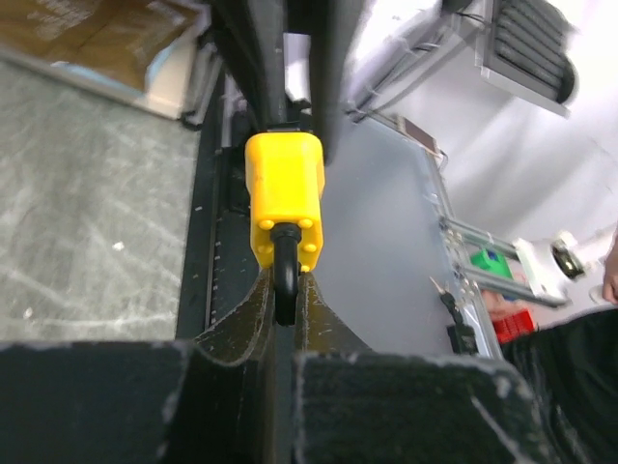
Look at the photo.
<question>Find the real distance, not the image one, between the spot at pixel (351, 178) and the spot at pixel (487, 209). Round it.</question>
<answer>I get 0.94 m.</answer>
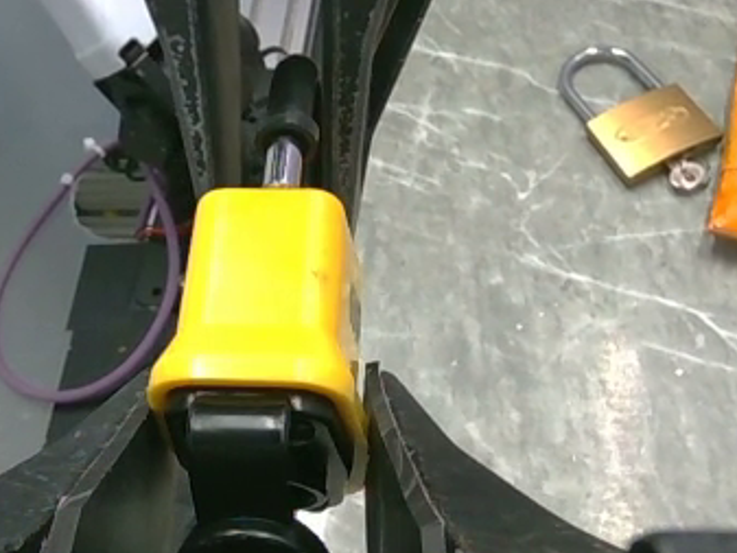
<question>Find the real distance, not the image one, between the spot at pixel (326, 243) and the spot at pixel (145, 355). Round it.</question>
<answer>I get 0.42 m.</answer>
